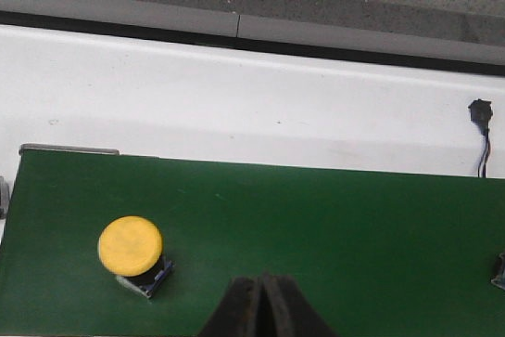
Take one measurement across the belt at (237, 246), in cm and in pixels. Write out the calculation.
True span ≈ 40.4 cm
Endpoints: (1, 243), (504, 251)
Span in pixels = √((504 − 1)² + (251 − 243)²) = 503 px
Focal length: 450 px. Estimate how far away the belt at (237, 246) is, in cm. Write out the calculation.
Depth = focal length × true span / span in pixels = 450 × 40.4 / 503 = 36.1 cm
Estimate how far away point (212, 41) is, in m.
0.521
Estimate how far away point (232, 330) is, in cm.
8.8
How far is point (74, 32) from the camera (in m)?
0.504
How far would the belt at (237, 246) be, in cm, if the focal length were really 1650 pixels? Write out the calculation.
Depth = focal length × true span / span in pixels = 1650 × 40.4 / 503 = 132.5 cm
